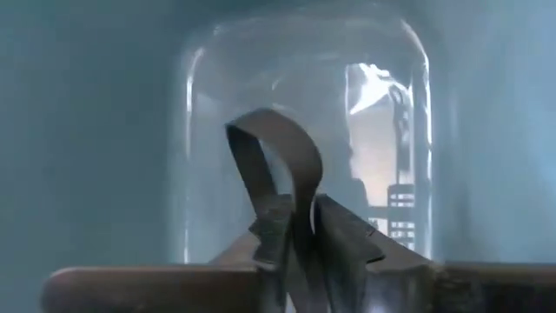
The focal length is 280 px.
How far into the scene is pixel x=403, y=108, counting from the camera?
A. 98 mm
B. 150 mm
C. 65 mm
D. 230 mm
Answer:
B
What margin of depth does pixel x=254, y=43 have over pixel x=532, y=265?
A. 64 mm
B. 16 mm
C. 129 mm
D. 32 mm
Answer:
C
What's the depth to pixel x=332, y=52?
A. 157 mm
B. 46 mm
C. 85 mm
D. 290 mm
Answer:
A
So how far away from us is pixel x=217, y=201 in this picture?
A. 169 mm
B. 365 mm
C. 790 mm
D. 78 mm
Answer:
A
Tell me the distance between pixel x=254, y=43 and pixel x=403, y=108.
A. 92 mm
B. 47 mm
Answer:
A
